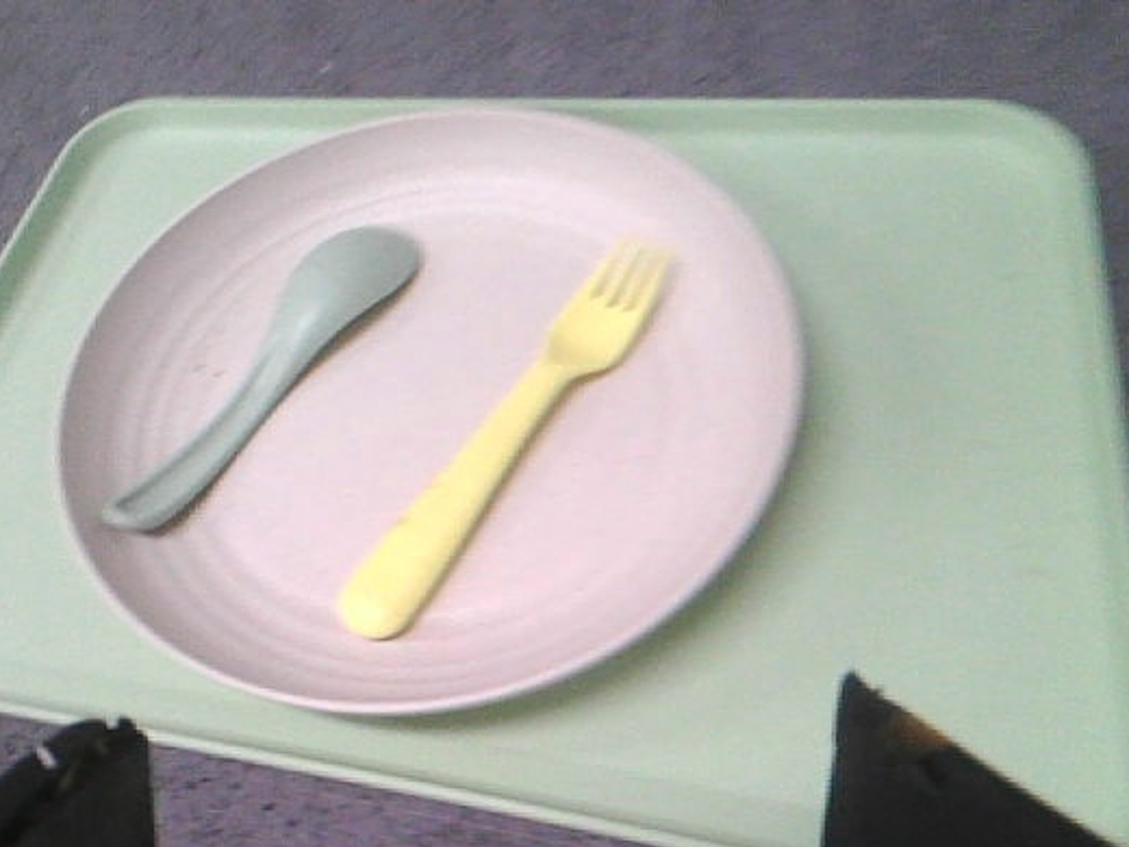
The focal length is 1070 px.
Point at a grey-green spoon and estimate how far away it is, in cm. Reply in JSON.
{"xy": [359, 270], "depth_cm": 36.1}
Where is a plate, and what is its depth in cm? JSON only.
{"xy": [643, 487], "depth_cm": 31.4}
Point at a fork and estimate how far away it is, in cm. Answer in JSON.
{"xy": [600, 324], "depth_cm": 34.2}
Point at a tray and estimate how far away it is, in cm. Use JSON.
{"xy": [947, 548], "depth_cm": 28.7}
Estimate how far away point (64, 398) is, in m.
0.335
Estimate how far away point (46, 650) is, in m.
0.324
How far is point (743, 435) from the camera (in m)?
0.301
